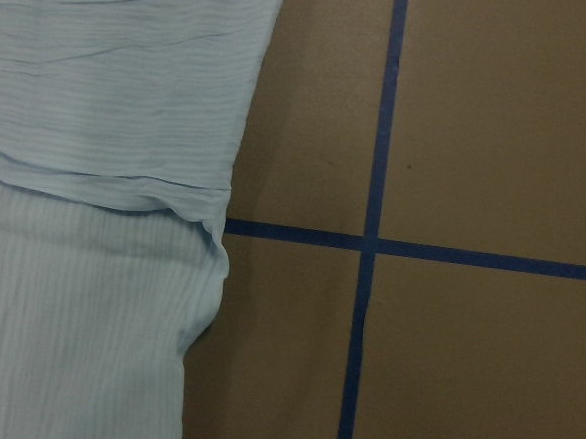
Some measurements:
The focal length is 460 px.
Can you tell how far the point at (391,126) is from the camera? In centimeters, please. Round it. About 32 centimetres from the camera.
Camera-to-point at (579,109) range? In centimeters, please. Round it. The camera is 33 centimetres from the point at (579,109).
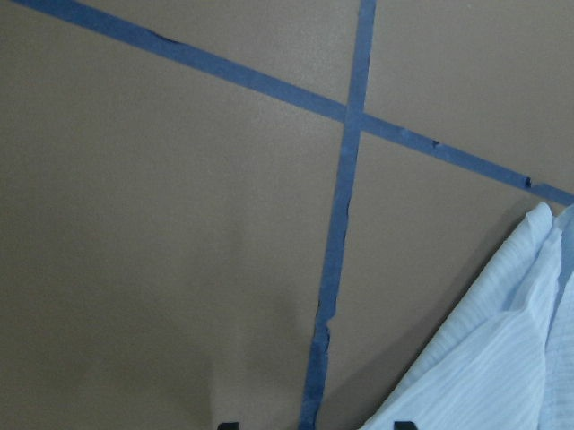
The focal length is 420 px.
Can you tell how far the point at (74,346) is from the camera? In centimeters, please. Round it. About 15 centimetres from the camera.
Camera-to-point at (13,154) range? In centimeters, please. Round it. The camera is 15 centimetres from the point at (13,154).
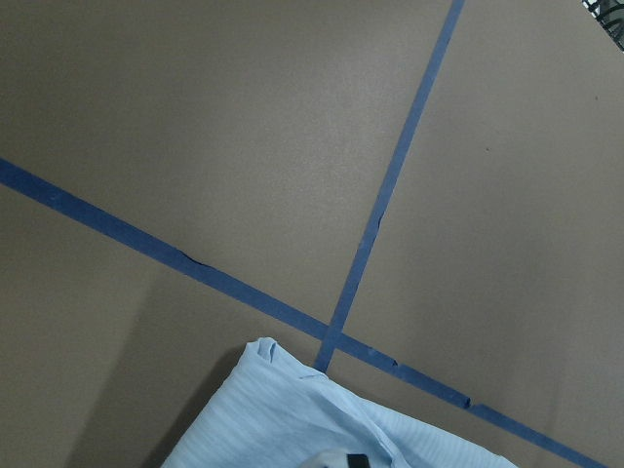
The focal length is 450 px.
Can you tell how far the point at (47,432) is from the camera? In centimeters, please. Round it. About 20 centimetres from the camera.
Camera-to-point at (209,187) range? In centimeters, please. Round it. The camera is 24 centimetres from the point at (209,187).
